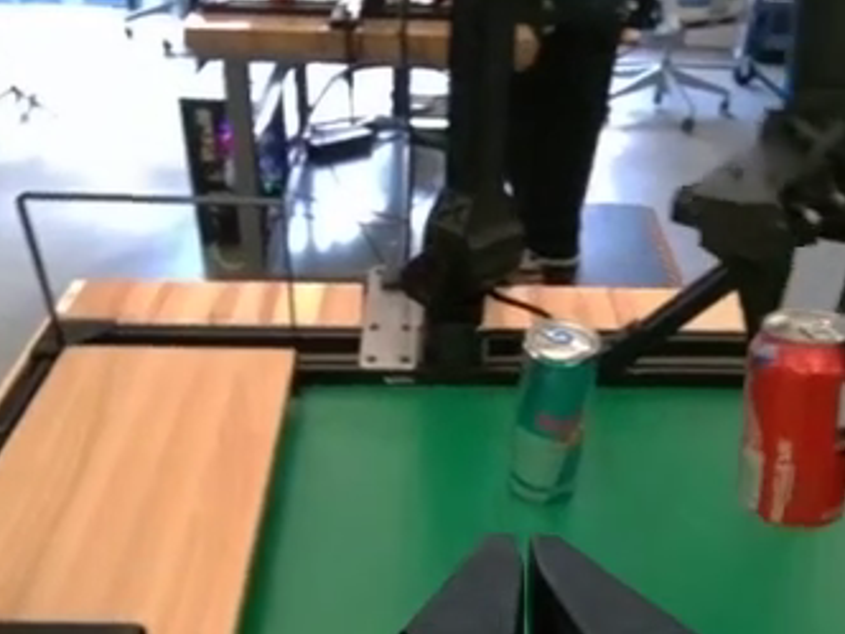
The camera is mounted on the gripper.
What's the can at pixel (x=558, y=342)'s width?
Answer:
1.9 in
How long would the can at pixel (x=558, y=342) be if I held it up to a ruler?
Answer:
5.4 in
